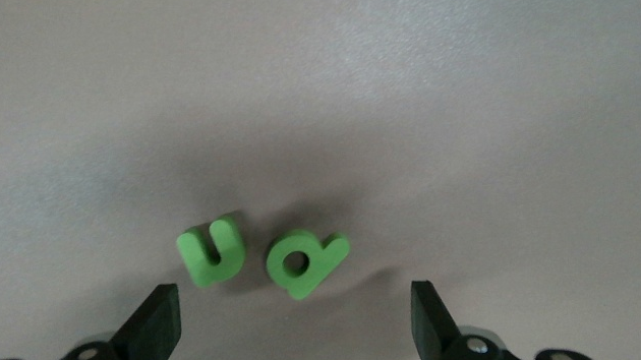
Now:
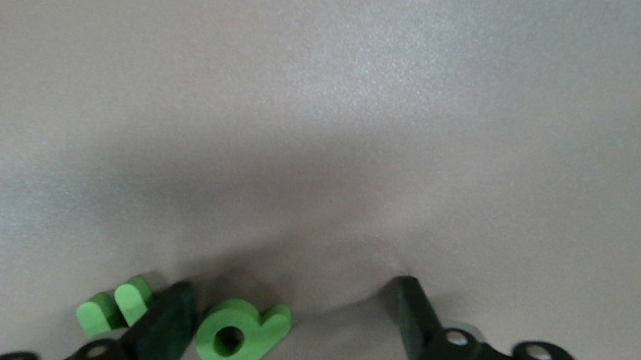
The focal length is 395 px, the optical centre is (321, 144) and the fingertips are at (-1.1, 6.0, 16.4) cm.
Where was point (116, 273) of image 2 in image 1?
[203, 215]
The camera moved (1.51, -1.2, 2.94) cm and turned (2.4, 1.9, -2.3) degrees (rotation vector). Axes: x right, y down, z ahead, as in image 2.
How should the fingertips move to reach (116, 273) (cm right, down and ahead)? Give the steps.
In image 1: (203, 215)
Lens distortion: small
Corrected for the turn = (203, 215) rotated by (-2.4, -1.9, 2.3) degrees = (184, 228)
Disparity in x = 184 - 116 = 68 px
Pixels from centre = 184 - 321 = -137 px
Depth = (focal length · move right - pixels from centre · move ahead) / disparity = (395 · 1.51 - (-137) · 2.94) / 68 = (596.45 - (-402.78)) / 68 = 999.23 / 68 = 14.7 cm
Right of the camera = (x - centre x) · depth / focal length = (116 - 321) · 14.7 / 395 = -7.6 cm
Down from the camera = (y - centre y) · depth / focal length = (273 - 144) · 14.7 / 395 = 4.8 cm
Offset = (right, down, depth) - fingertips = (-7.6, 4.8, 14.7) - (-1.1, 6.0, 16.4) = (-6.5, -1.2, -1.7) cm
Between the fingers? no
